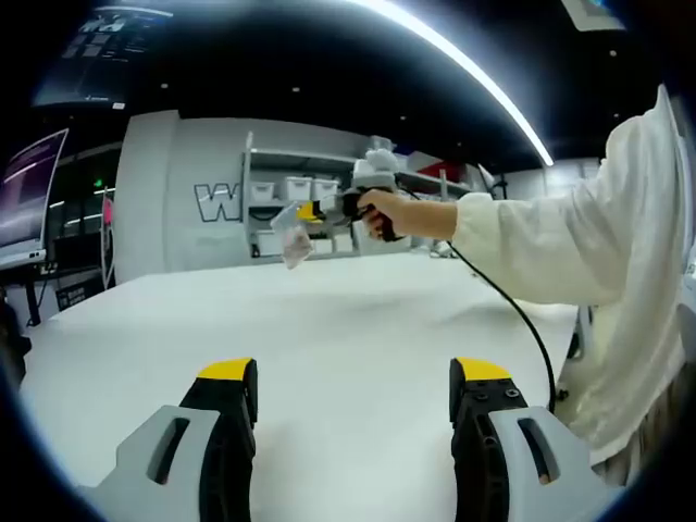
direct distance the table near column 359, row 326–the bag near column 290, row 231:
234 mm
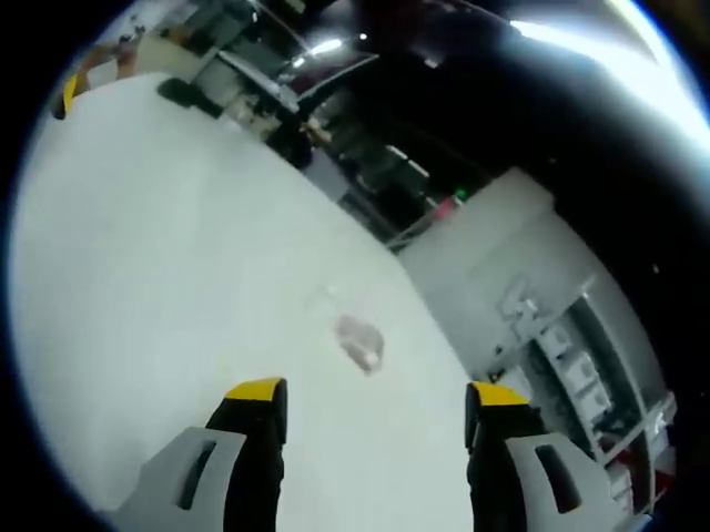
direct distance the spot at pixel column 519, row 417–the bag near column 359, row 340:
266 mm
